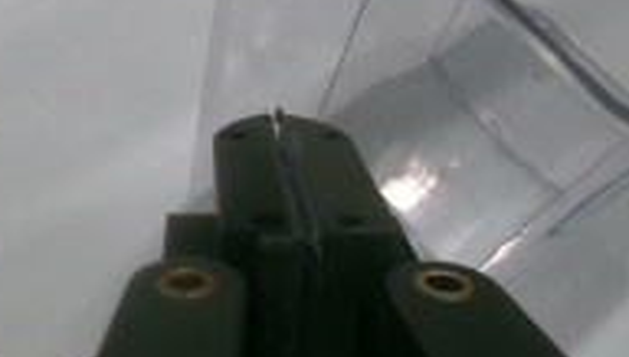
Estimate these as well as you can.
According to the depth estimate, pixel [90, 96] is 7 inches from the camera.
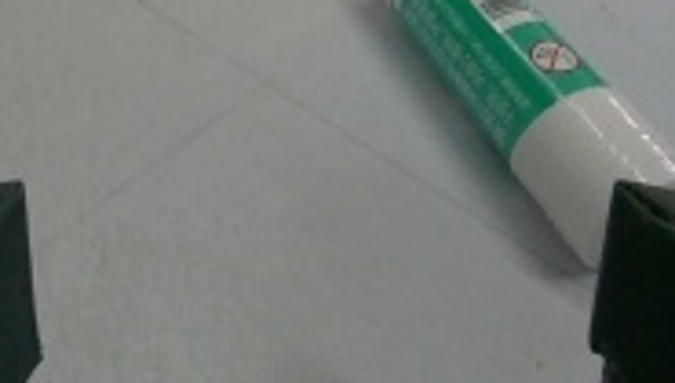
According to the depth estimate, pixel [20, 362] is 4 inches from the camera.
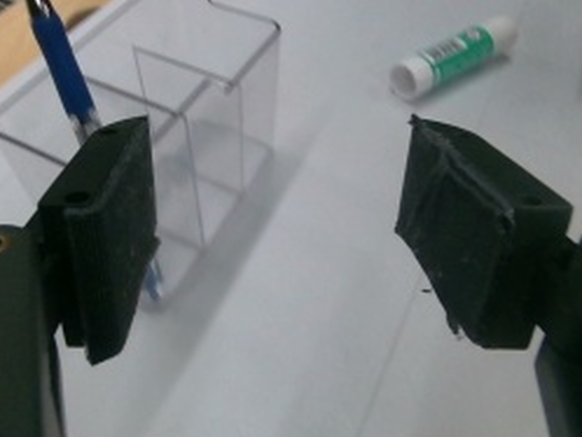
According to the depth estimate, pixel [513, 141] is 13 inches from the camera.
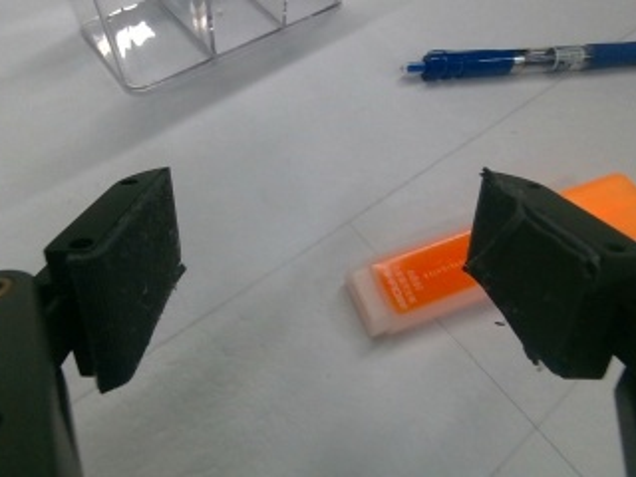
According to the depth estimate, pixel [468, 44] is 9 inches from the camera.
